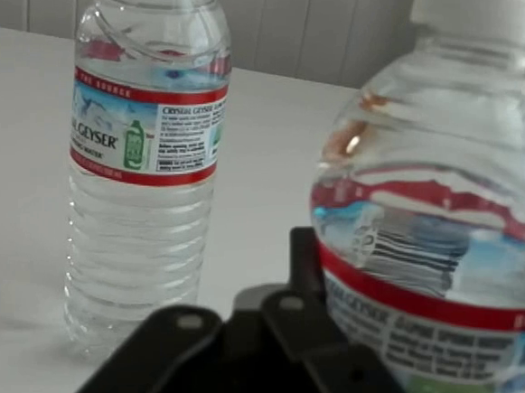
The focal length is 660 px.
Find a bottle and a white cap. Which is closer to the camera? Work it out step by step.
Bottle: at (151, 75), depth ≈ 24.6 cm
White cap: at (473, 5), depth ≈ 12.6 cm
Compare the depths: 12.6 < 24.6
Answer: white cap
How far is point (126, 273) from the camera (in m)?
0.28
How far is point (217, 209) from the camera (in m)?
0.47
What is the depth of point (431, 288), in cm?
12.9
